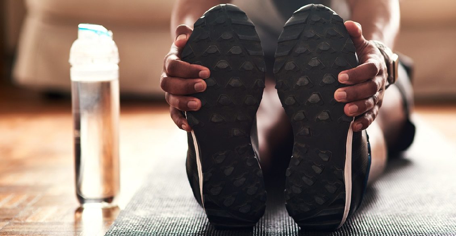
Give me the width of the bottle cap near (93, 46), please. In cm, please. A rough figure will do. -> 7cm
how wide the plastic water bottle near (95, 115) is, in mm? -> 65mm
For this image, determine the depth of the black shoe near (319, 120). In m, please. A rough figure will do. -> 0.90m
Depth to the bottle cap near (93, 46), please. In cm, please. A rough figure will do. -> 106cm
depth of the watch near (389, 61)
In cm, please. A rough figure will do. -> 102cm
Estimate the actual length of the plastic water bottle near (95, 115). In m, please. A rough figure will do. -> 0.26m
